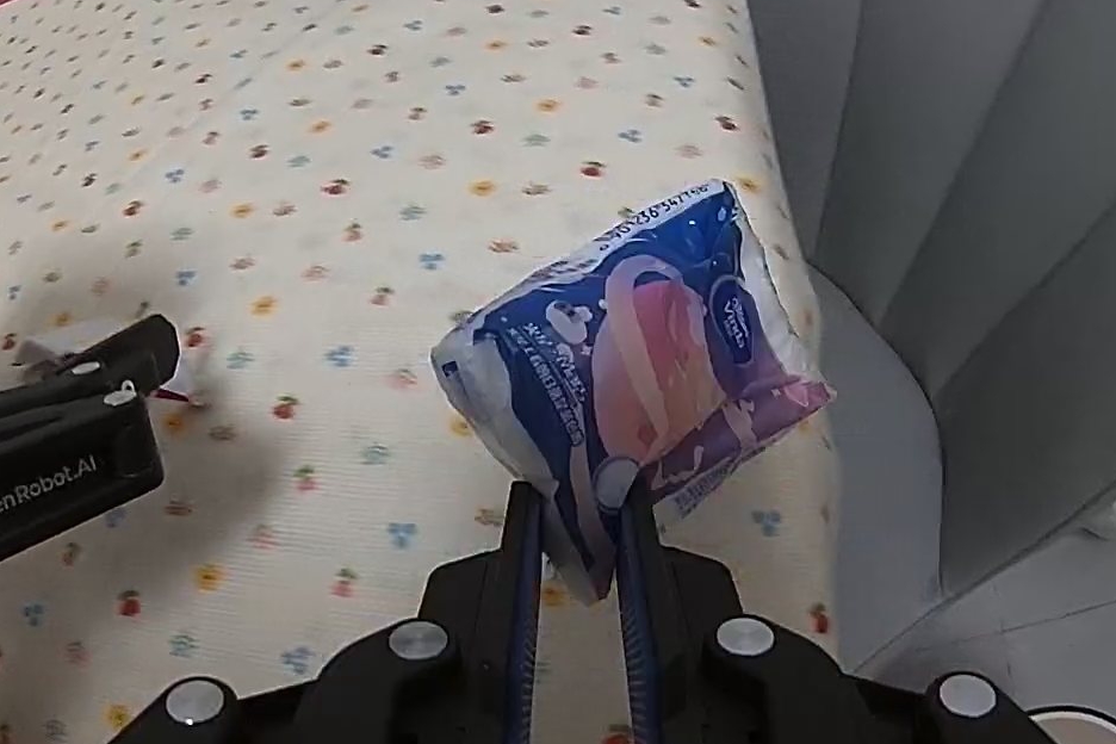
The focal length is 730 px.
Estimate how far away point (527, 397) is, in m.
0.12
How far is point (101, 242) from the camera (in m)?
0.24
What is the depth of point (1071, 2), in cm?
33.0
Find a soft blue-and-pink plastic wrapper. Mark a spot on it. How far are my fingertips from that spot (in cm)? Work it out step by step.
Where the fingertips would meet: at (574, 513), depth ≈ 12.9 cm
Soft blue-and-pink plastic wrapper: at (652, 357), depth ≈ 12.7 cm
Ahead = object depth − fingertip depth = 12.7 − 12.9 = -0.2 cm
Right of the fingertips ≈ 1.4 cm
Down from the fingertips ≈ -2.8 cm
Total distance = √(ahead² + right² + down²) = √((-0.2)² + 1.4² + (-2.8)²) = 3.1 cm
